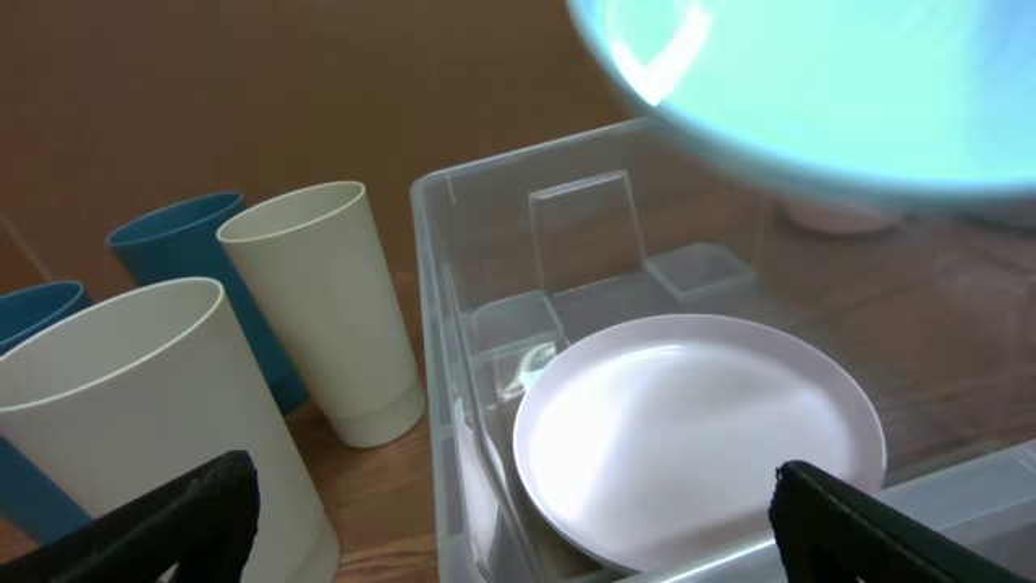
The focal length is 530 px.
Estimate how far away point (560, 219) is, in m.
0.45
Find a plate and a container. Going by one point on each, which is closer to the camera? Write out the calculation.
Plate: pixel (685, 399), depth ≈ 32.0 cm
Container: pixel (588, 234), depth ≈ 45.8 cm
Depths: 32.0 < 45.8
Closer: plate
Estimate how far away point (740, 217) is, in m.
0.48
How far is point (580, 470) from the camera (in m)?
0.29
